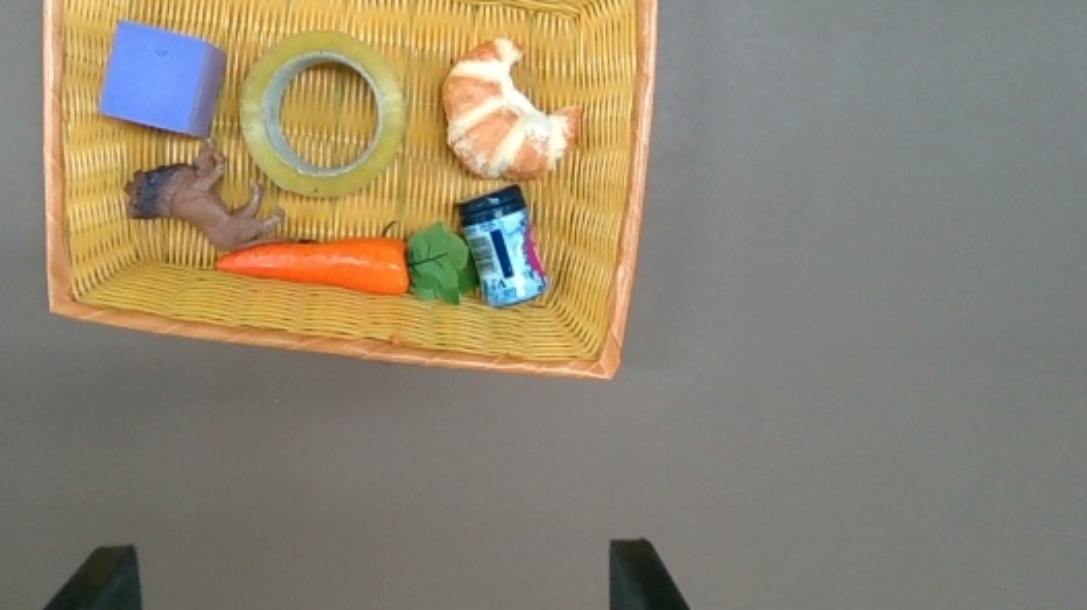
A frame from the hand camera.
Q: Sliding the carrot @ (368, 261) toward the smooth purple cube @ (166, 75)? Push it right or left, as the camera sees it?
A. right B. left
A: B. left
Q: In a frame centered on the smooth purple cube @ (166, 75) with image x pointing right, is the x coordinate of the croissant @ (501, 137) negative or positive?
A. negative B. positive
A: B. positive
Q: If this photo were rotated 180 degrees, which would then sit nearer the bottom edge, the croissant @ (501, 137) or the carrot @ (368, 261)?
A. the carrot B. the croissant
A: B. the croissant
